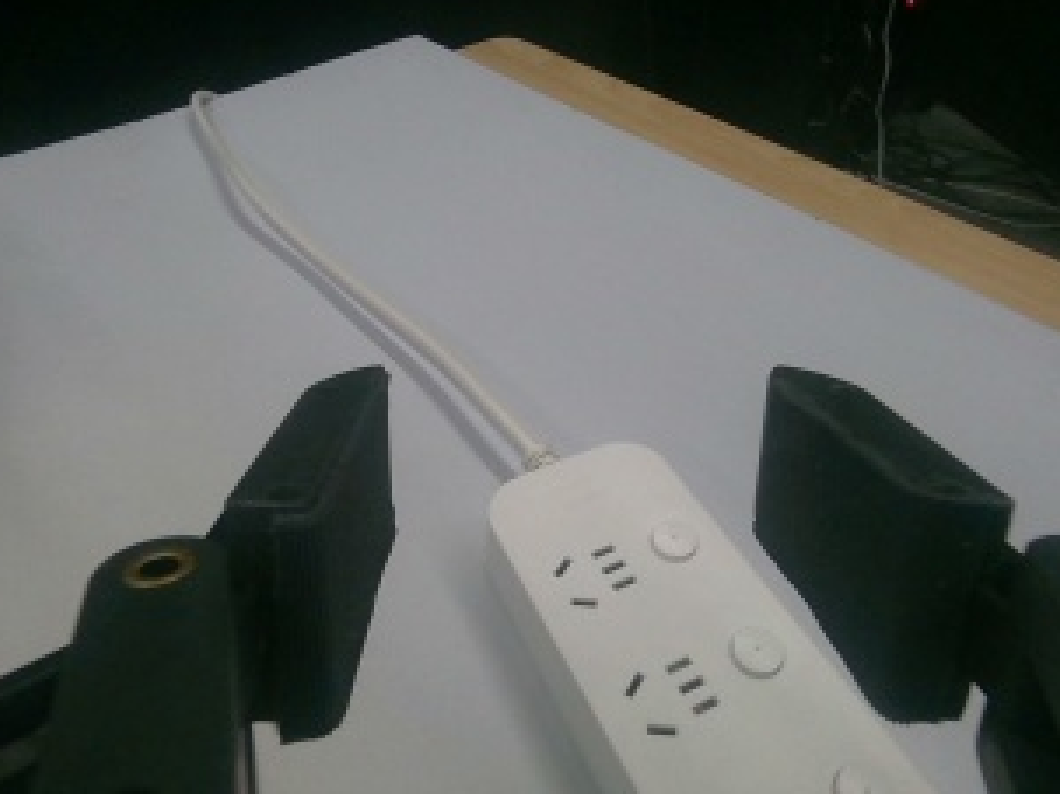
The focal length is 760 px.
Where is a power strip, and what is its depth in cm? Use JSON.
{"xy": [708, 701], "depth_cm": 20.6}
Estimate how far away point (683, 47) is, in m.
1.625
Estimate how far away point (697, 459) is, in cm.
31.0
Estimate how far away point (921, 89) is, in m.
1.888
